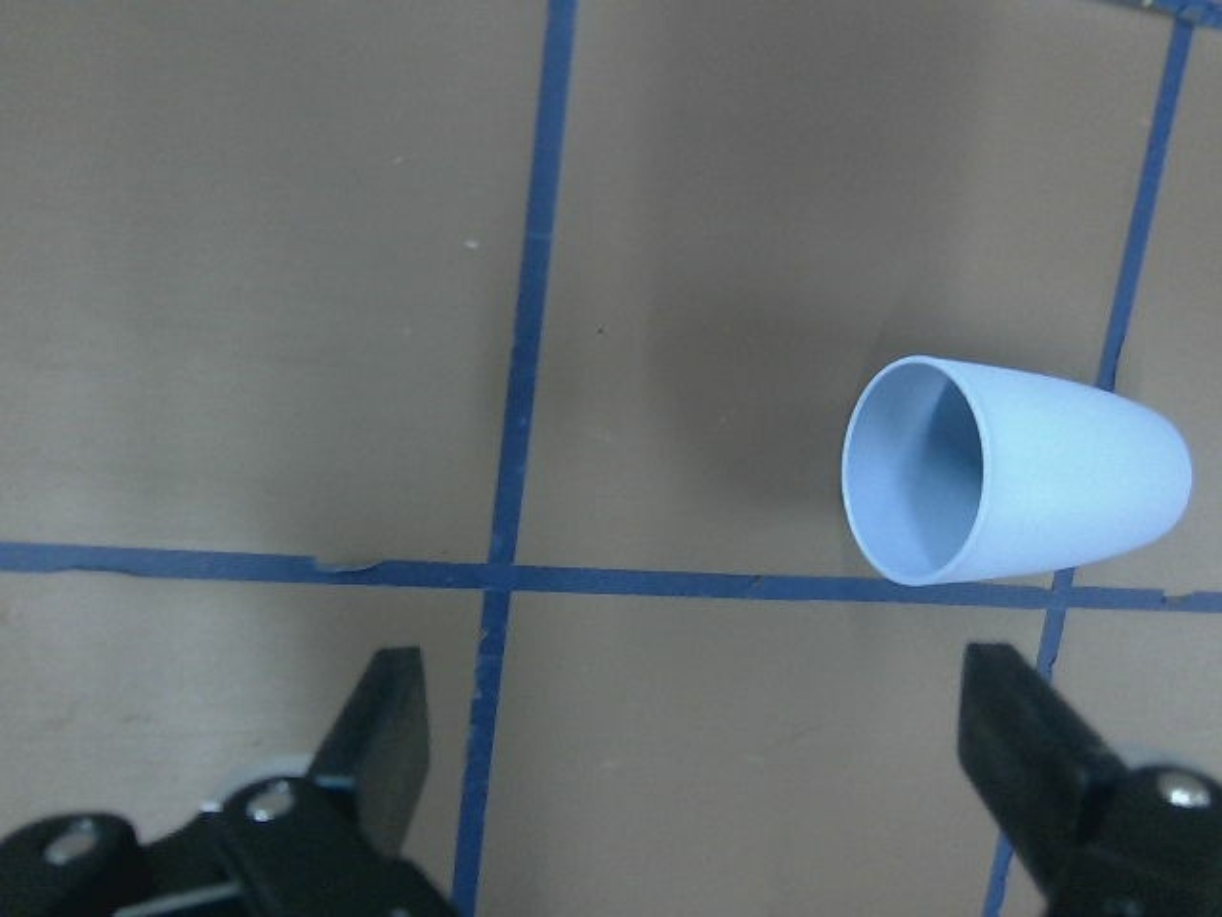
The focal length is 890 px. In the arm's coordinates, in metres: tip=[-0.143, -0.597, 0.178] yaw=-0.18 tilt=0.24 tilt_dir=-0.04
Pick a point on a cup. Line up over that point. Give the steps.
Cup: pixel (1072, 467)
Spot straight below the gripper: (559, 484)
Offset right in the picture ≈ 0.158 m
Offset up in the picture ≈ 0.010 m
Picture right, in the arm's axes = (cos(yaw), sin(yaw)) = (cos(-0.18), sin(-0.18)) = (0.984, -0.179)
Picture up, in the arm's axes = (-sin(yaw), cos(yaw)) = (0.179, 0.984)
Move = offset right * picture right + offset up * picture up = 0.158 * (0.984, -0.179) + 0.010 * (0.179, 0.984) = (0.157, -0.018) m
Target = tip + move = (-0.143, -0.597) + (0.157, -0.018) = (0.014, -0.615) m
Length of the move = sqrt(0.157^2 + (-0.018)^2) = 0.158 m
Lined up already (within 0.02 m)? 0.158 >= 0.02, so no
